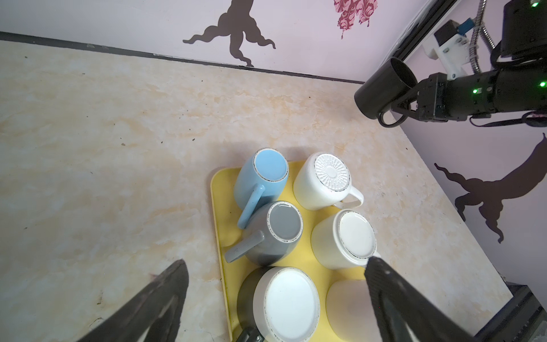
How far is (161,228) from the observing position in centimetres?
29.4

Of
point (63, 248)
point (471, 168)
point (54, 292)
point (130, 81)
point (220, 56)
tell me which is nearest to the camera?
point (54, 292)

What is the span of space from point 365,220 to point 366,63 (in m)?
0.643

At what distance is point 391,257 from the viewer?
0.408 m

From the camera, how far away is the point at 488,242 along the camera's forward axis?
55.9 cm

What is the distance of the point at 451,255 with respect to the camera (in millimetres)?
467

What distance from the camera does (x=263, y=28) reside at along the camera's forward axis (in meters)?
0.529

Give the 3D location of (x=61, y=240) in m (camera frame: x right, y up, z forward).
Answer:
(-0.283, -0.095, 0.250)

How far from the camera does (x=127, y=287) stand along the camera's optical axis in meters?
0.250

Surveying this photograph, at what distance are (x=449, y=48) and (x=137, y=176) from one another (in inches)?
21.74

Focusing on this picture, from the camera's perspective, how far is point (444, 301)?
39.8 cm

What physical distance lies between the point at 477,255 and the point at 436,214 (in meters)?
0.129

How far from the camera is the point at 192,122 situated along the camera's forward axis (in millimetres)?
405

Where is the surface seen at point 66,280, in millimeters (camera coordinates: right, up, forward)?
(-259, -136, 234)

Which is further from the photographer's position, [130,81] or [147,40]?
[147,40]

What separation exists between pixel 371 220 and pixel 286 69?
1.645 ft

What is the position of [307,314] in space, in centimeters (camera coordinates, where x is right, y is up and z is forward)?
(3.4, -15.8, 21.2)

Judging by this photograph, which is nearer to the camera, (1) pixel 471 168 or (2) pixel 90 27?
(2) pixel 90 27

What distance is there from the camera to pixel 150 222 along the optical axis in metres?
0.293

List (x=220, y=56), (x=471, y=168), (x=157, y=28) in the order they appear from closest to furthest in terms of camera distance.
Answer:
(x=157, y=28) → (x=220, y=56) → (x=471, y=168)

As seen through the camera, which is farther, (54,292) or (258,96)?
(258,96)

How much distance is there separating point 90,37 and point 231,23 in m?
0.316

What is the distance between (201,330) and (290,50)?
0.659 meters
